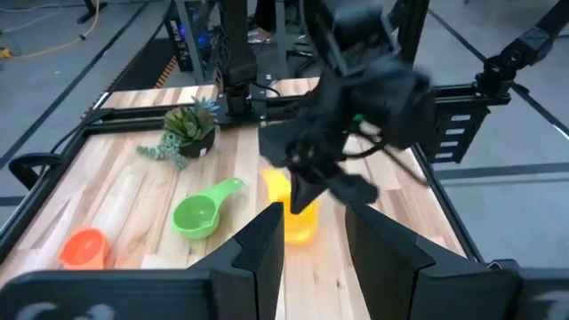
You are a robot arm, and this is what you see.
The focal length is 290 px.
The distance separating the surface at [40, 92] and the surface at [269, 297] is roughly 3.5 metres.
Seen from the camera, the surface at [453, 80] lies at a depth of 2.4 metres.
In camera coordinates, the surface at [352, 274] has a depth of 0.4 metres.
Along the camera's viewing axis, the surface at [40, 92] is 2.6 metres out.
By my estimate, the surface at [296, 52] is 2.3 metres from the camera.
